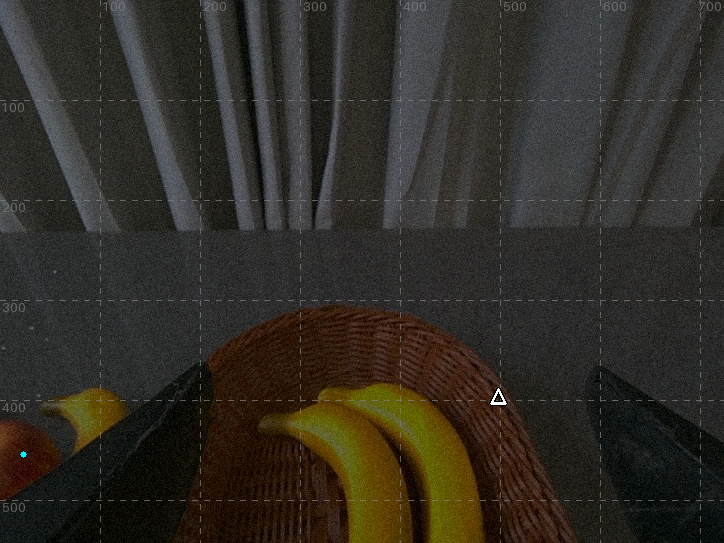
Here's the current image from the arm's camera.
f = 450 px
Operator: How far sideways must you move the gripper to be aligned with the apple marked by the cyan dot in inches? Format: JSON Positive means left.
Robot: {"left_in": 8.8}
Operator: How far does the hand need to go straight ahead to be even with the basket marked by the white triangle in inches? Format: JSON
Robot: {"estimate_in": 6.0}
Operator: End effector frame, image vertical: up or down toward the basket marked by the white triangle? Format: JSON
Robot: {"estimate": "down"}
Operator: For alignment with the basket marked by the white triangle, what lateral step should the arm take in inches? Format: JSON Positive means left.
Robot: {"left_in": -3.4}
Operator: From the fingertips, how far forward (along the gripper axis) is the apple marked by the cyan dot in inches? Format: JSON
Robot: {"estimate_in": 4.5}
